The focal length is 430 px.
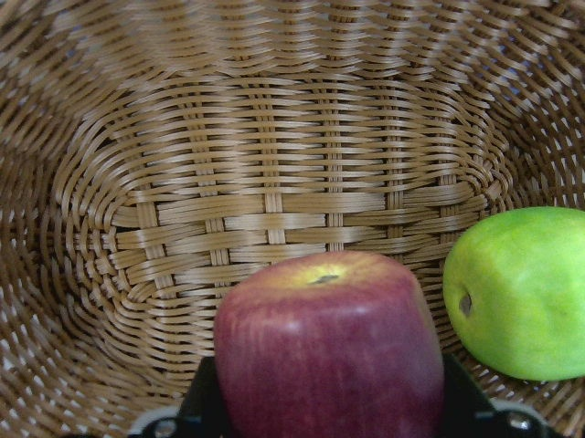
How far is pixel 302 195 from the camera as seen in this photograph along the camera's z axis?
0.225 m

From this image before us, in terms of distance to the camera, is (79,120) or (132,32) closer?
(132,32)

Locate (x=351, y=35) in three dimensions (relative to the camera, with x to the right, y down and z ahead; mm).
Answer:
(28, -89, 206)

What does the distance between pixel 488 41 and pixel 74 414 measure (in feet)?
0.873

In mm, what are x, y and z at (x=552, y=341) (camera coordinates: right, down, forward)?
(105, 50, 172)

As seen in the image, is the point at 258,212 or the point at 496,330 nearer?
the point at 496,330

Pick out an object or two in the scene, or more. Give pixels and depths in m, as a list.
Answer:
- red apple [329, 357]: 0.125 m

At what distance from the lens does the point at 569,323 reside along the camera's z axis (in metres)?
0.168

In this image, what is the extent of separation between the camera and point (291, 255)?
22.5cm

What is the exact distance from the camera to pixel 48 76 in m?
0.173

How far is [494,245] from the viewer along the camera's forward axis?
0.192m

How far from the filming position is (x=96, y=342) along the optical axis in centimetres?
21.4

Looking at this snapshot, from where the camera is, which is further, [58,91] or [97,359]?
[97,359]

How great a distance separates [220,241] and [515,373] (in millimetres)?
152

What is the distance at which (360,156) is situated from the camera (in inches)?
9.07

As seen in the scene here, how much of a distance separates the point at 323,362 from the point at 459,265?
0.370 feet

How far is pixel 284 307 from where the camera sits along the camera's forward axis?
13.2 cm

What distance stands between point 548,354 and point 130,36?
0.220 metres
